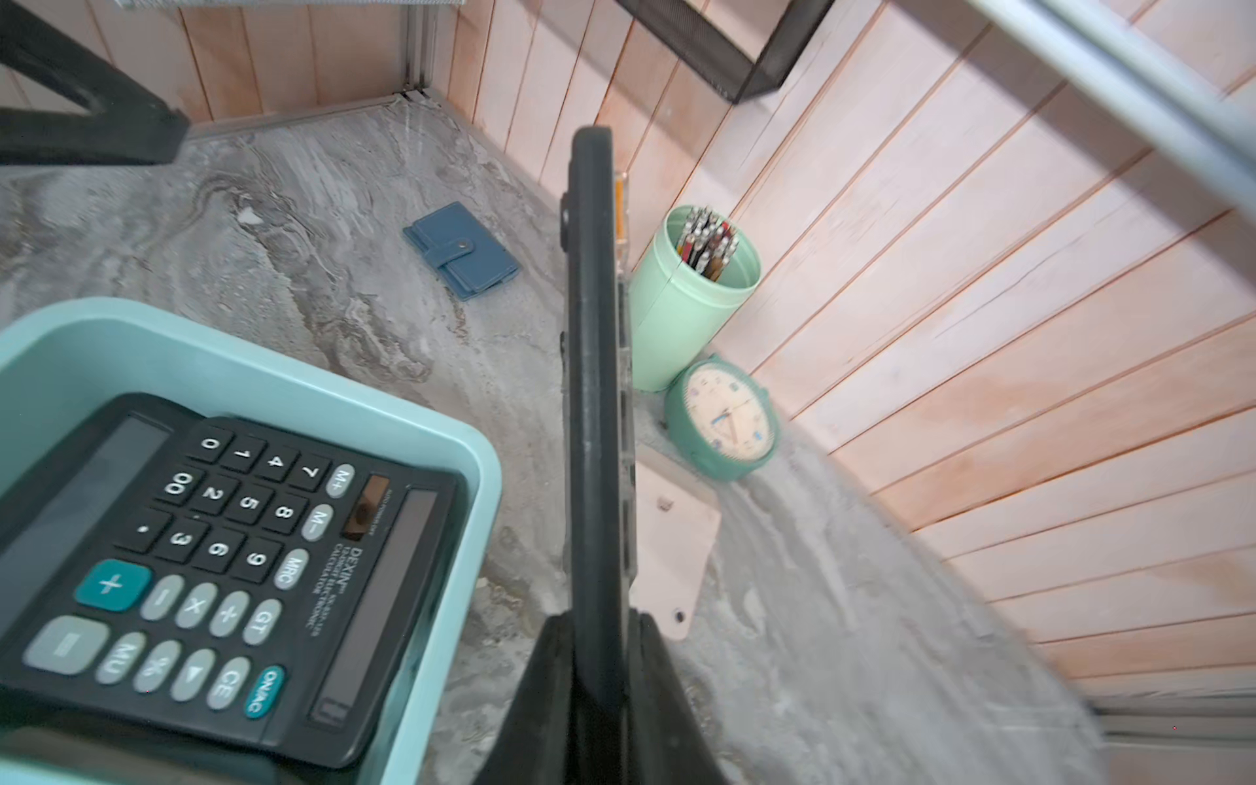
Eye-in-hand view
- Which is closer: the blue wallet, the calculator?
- The calculator
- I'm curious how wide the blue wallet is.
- 4.2 inches
